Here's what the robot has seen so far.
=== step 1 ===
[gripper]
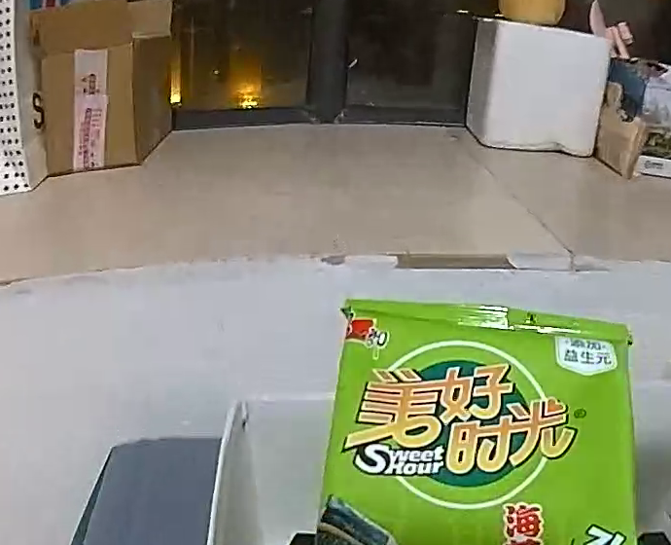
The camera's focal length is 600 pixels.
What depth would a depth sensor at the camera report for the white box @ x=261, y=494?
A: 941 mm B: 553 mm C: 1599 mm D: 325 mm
D: 325 mm

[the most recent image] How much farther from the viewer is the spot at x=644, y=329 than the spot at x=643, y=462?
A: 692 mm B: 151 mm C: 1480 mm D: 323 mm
B: 151 mm

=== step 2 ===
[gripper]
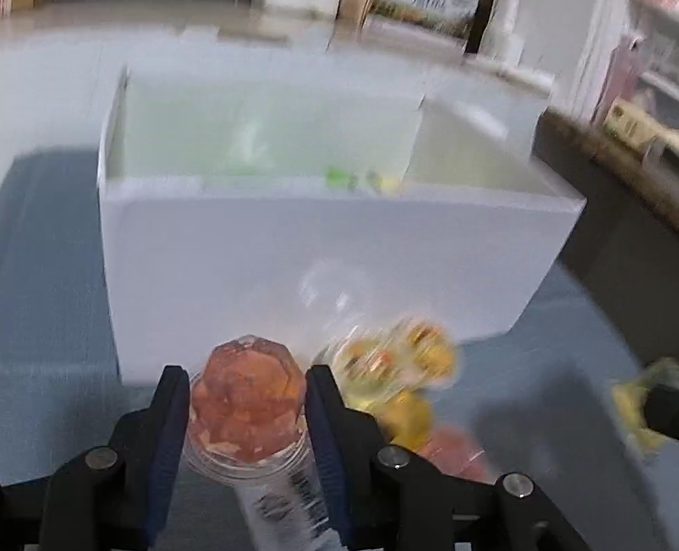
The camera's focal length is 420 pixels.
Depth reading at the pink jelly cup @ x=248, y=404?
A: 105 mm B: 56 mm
A: 105 mm

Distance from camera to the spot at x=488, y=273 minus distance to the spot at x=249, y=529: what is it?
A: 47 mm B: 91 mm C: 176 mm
B: 91 mm

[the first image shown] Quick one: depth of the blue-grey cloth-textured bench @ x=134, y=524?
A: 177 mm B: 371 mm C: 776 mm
B: 371 mm

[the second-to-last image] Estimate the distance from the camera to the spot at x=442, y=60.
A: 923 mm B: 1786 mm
A: 923 mm

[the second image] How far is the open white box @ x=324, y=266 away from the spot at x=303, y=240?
21 mm

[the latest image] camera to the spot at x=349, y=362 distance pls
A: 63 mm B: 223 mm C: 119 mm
B: 223 mm

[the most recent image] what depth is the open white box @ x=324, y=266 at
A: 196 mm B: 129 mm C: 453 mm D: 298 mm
A: 196 mm

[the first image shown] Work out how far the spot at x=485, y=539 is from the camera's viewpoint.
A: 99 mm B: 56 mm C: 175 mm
A: 99 mm

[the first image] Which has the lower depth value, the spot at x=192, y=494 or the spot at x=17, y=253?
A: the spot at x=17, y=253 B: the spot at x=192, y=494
B: the spot at x=192, y=494

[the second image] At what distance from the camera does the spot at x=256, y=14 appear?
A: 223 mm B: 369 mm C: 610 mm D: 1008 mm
C: 610 mm

